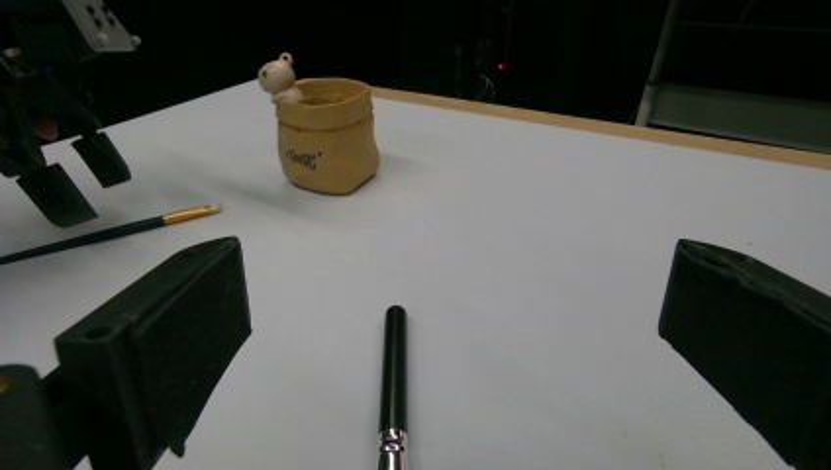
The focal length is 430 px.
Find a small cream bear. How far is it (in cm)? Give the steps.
Location: (275, 77)
Edges: (261, 85), (295, 76)
Size in pixels = √((295 - 261)² + (85 - 76)²) = 35 px
Actual size ≈ 2.6 cm
Depth = focal length × actual size / size in pixels = 430 × 2.6 / 35 = 31.9 cm
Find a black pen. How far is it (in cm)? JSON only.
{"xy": [392, 376], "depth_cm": 18.8}
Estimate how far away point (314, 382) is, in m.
0.202
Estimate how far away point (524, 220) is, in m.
0.308
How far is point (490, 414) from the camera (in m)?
0.183
